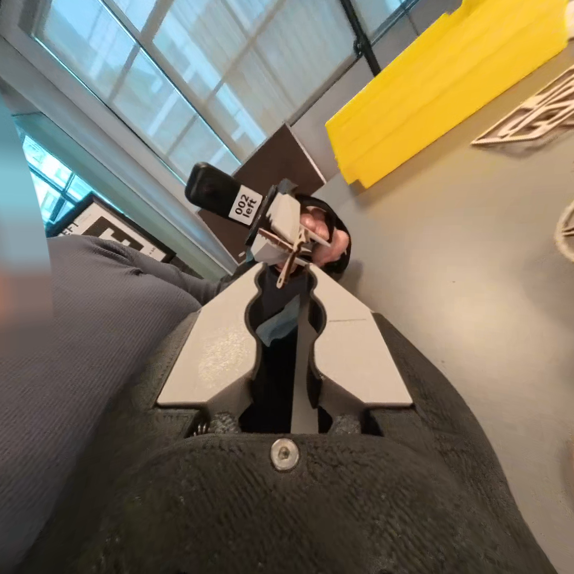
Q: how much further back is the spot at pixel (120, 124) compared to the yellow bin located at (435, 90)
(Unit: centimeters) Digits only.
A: 228.5
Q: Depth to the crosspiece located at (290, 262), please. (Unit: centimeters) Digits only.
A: 14.6
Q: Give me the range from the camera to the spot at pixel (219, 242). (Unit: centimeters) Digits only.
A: 317.8
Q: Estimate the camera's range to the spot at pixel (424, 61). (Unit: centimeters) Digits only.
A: 29.2
